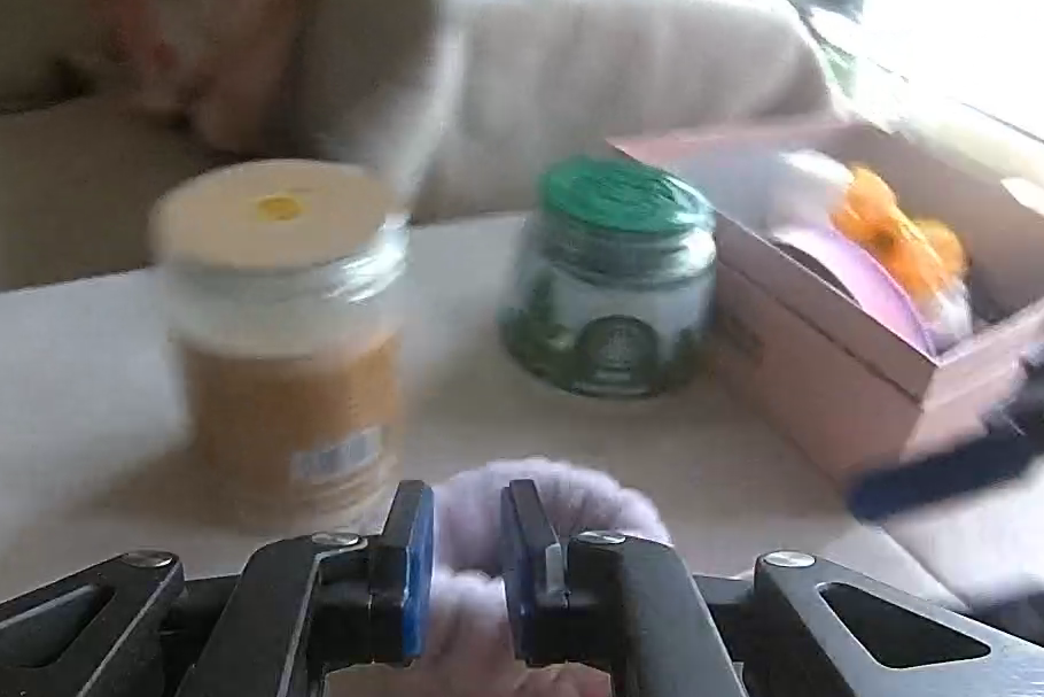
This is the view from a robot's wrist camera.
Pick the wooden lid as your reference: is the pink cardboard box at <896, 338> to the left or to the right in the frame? right
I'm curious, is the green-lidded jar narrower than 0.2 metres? Yes.
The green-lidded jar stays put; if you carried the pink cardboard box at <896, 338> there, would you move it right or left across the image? left
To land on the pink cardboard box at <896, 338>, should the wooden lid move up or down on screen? down
